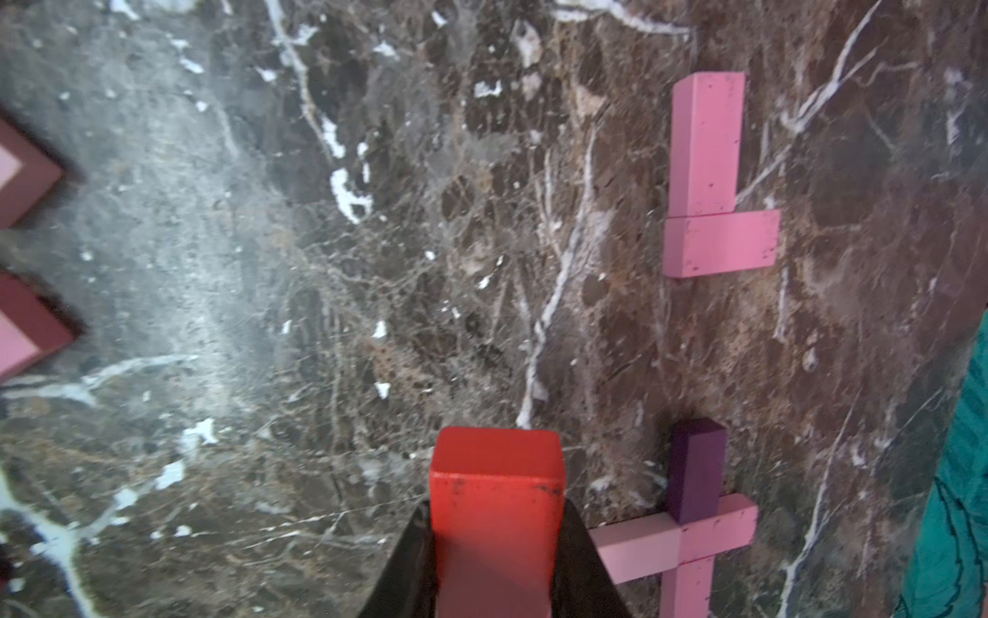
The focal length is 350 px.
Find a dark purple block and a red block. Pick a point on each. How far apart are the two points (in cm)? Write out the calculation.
Dark purple block: pixel (691, 496), depth ≈ 22.0 cm
Red block: pixel (499, 470), depth ≈ 7.3 cm
Difference across the image ≈ 14.7 cm
Depth difference = 22.0 − 7.3 = 14.7 cm
Total distance = √(difference across the image² + depth difference²) = √(14.7² + 14.7²) = 20.8 cm
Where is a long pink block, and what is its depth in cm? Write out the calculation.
Pixel: (687, 584)
Opposite edges: (661, 585), (711, 589)
Size in pixels = √((711 − 661)² + (589 − 585)²) = 50 px
Actual size ≈ 3.5 cm
Depth = focal length × actual size ÷ size in pixels = 350 × 3.5 ÷ 50 = 24.5 cm
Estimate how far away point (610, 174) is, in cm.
17.7
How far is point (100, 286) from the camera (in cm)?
13.4
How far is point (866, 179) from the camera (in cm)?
21.5
